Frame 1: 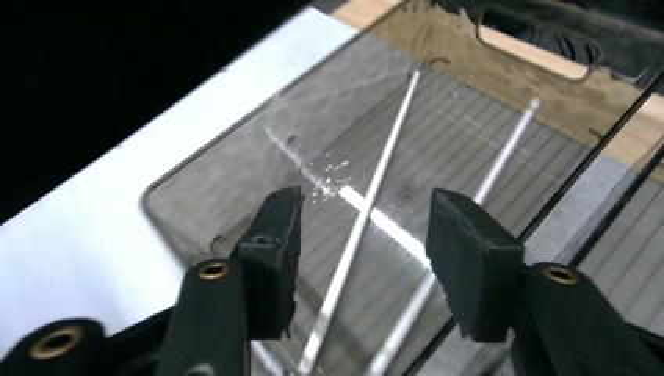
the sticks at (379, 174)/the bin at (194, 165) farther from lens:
The sticks.
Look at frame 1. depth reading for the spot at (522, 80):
25.3 cm.
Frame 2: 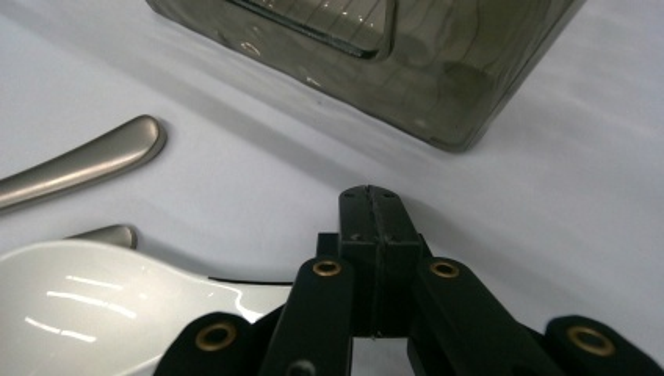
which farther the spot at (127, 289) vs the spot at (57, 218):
The spot at (57, 218).
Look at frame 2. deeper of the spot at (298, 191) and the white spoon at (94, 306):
The spot at (298, 191).
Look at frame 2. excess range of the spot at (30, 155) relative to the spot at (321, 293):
7.0 cm.
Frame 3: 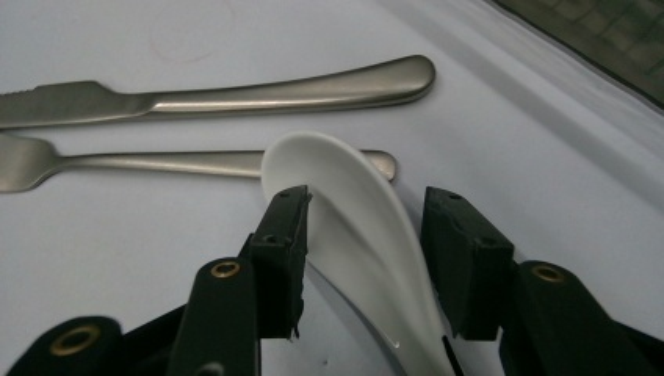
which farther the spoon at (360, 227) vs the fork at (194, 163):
The fork.
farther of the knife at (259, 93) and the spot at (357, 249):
The knife at (259, 93).
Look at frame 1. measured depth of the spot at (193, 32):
37.7 cm.
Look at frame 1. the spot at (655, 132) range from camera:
22.4 cm.
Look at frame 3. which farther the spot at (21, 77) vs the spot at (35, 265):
The spot at (21, 77).
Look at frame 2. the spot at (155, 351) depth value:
8.3 cm.
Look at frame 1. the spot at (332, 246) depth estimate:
23.1 cm.
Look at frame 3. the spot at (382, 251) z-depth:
8.6 cm.
